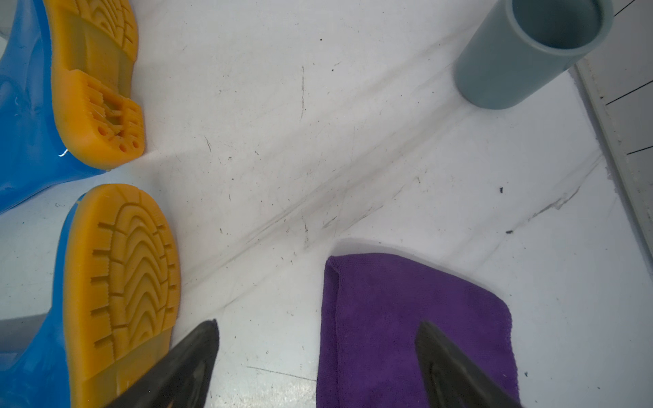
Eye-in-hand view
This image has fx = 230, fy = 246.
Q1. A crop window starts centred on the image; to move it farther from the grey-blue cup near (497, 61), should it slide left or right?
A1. left

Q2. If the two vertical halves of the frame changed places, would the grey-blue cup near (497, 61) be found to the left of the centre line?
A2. yes

